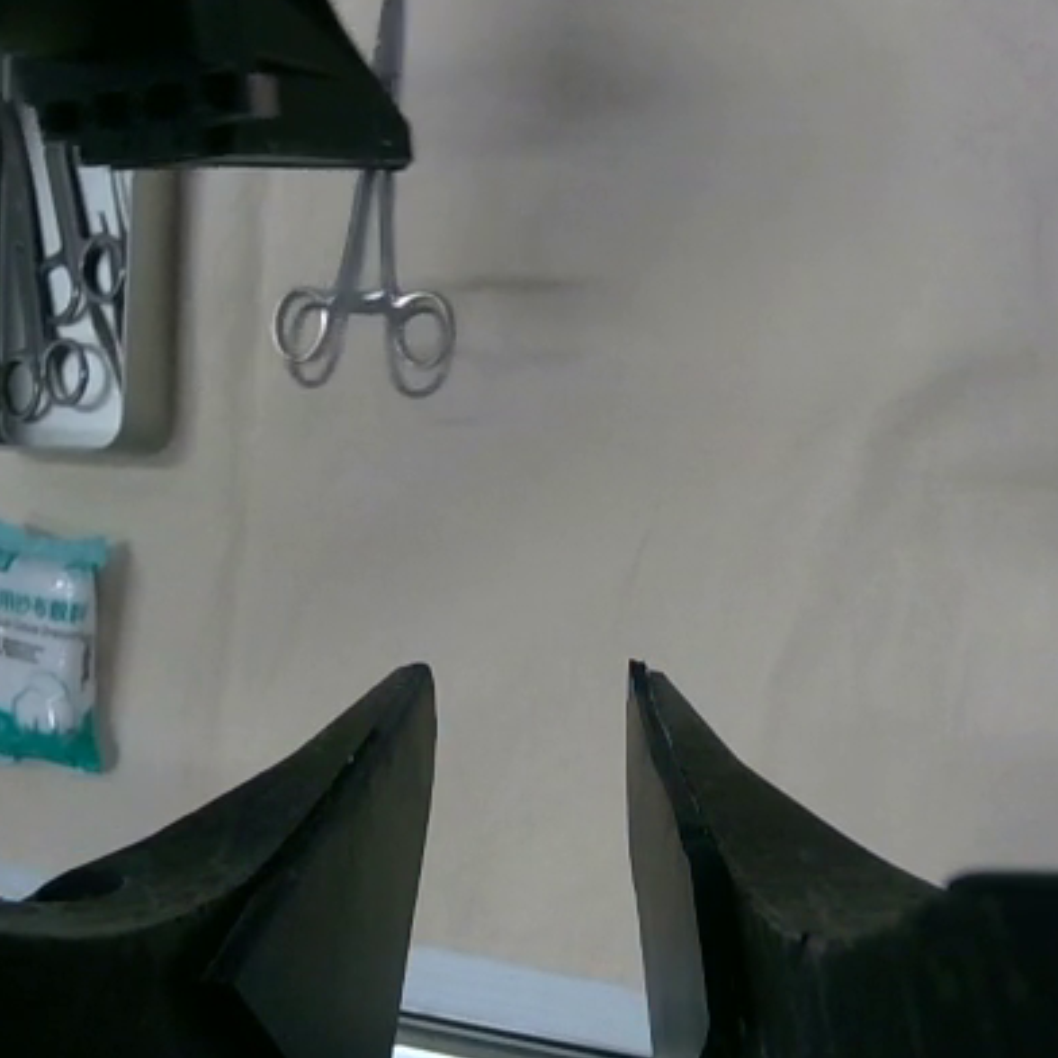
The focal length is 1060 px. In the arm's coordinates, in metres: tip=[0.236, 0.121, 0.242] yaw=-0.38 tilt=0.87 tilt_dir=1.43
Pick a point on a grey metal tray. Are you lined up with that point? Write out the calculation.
Grey metal tray: pixel (130, 416)
Spot straight below the gripper: (738, 592)
Error right in the picture ≈ -0.233 m
Error up in the picture ≈ 0.066 m
Picture right, in the arm's axes = (cos(yaw), sin(yaw)) = (cos(-0.38), sin(-0.38)) = (0.929, -0.371)
Picture up, in the arm's axes = (-sin(yaw), cos(yaw)) = (0.371, 0.929)
Move = error right × picture right + error up × picture up = -0.233 × (0.929, -0.371) + 0.066 × (0.371, 0.929) = (-0.192, 0.148) m
New position = tip + move = (0.236, 0.121) + (-0.192, 0.148) = (0.044, 0.269) m
Length of the move = √((-0.192)² + 0.148²) = 0.242 m
Lined up (within 0.02 m)? 0.242 ≥ 0.02, so no
